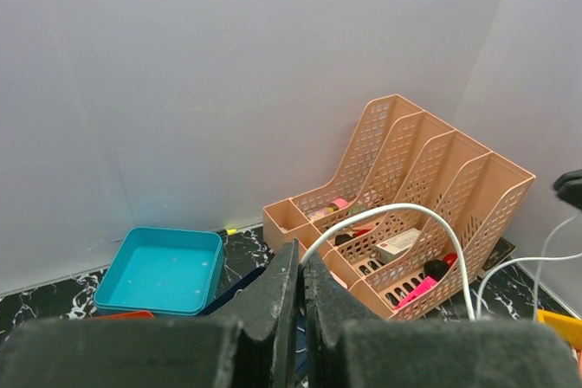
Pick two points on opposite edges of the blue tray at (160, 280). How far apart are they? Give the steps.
Physical size ≈ 20.2 cm
Opposite edges: (108, 270), (220, 272)
Size in pixels = √((220 - 108)² + (272 - 270)²) = 112 px
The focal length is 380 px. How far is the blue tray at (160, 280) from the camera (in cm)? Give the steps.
Distance from the camera = focal length · physical size / size in pixels = 380 · 20.2 / 112 = 68.5 cm
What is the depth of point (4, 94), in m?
0.51
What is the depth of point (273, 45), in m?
0.64
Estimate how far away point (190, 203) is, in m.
0.76
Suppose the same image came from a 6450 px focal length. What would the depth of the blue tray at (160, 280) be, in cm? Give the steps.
Distance from the camera = focal length · physical size / size in pixels = 6450 · 20.2 / 112 = 1163.3 cm
